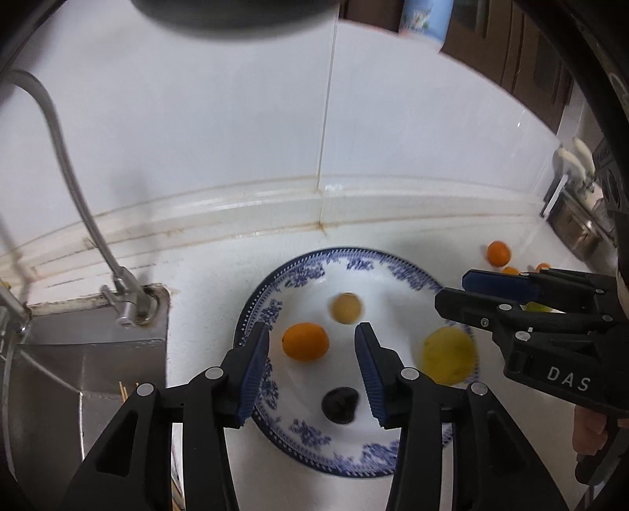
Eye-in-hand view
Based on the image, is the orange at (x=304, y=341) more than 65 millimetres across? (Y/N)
N.
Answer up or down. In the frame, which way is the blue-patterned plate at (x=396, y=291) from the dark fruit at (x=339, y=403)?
up
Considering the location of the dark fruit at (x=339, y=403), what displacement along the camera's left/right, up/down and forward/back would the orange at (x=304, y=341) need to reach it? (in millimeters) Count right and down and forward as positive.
24, 38, -25
